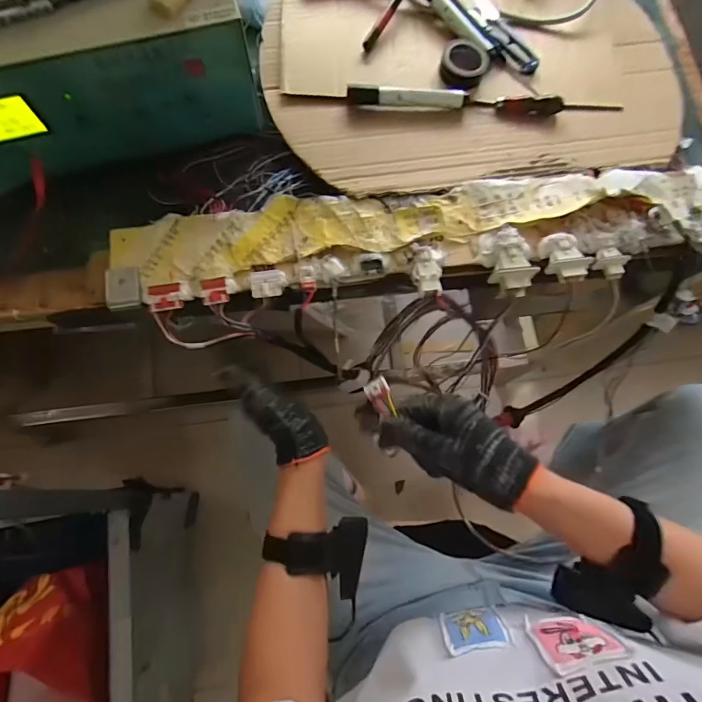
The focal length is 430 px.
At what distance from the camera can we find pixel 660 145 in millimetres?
480

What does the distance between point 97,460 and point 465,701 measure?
1015 millimetres

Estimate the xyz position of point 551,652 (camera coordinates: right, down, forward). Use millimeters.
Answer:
(126, 189, 272)

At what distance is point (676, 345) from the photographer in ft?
3.943

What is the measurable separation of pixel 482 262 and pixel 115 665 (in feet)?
2.678

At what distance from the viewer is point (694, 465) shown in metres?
0.603

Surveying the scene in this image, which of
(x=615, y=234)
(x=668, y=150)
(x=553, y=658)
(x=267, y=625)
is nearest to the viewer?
(x=553, y=658)

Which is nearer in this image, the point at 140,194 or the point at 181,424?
the point at 140,194

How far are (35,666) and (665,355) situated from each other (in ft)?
5.077

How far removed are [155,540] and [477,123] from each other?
864 millimetres

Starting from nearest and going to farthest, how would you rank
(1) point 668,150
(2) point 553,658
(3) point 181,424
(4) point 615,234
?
(2) point 553,658 < (4) point 615,234 < (1) point 668,150 < (3) point 181,424

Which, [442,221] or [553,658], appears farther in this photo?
[442,221]

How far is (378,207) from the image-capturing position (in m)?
0.434

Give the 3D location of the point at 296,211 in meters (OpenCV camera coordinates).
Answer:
(-0.054, -0.139, 0.429)

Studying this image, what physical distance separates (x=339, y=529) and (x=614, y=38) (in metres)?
0.646

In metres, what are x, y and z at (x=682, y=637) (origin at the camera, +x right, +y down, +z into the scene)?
(0.232, 0.200, 0.303)

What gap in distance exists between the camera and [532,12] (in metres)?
0.534

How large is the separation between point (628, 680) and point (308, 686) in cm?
24.7

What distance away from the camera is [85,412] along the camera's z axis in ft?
3.204

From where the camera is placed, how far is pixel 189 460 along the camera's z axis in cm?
114.7

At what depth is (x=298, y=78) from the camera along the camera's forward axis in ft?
1.579

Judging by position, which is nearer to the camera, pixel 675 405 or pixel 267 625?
pixel 267 625

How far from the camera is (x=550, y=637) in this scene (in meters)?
0.287
